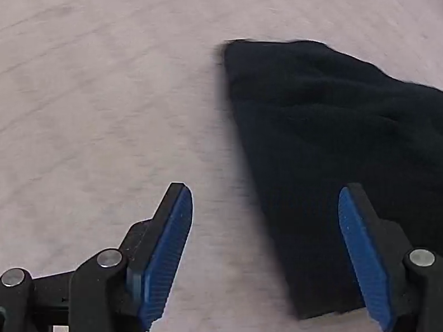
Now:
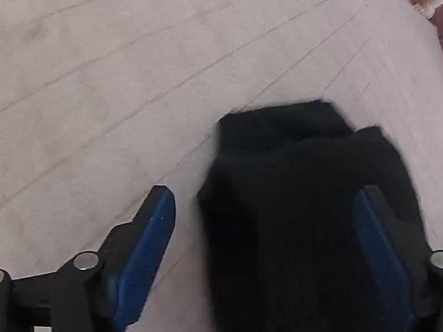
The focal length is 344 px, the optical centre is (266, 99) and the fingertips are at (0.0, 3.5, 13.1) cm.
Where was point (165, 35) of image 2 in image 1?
[168, 6]
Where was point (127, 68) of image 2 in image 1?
[140, 28]
